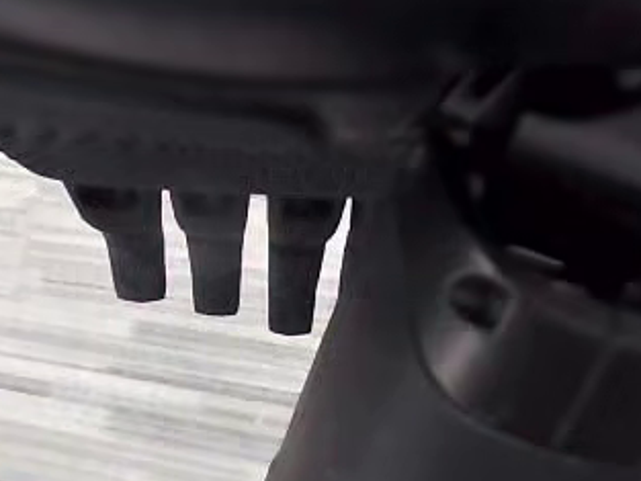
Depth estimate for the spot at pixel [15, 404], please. Somewhere near 714 mm.
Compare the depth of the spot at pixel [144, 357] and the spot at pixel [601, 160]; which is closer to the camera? the spot at pixel [601, 160]
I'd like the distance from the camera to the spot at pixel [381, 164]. Its depth is about 69 mm.
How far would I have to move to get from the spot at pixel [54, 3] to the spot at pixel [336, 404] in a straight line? About 49 mm apart.
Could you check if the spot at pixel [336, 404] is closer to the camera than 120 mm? Yes
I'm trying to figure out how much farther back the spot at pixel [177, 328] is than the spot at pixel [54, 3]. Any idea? Depth difference is 641 mm.
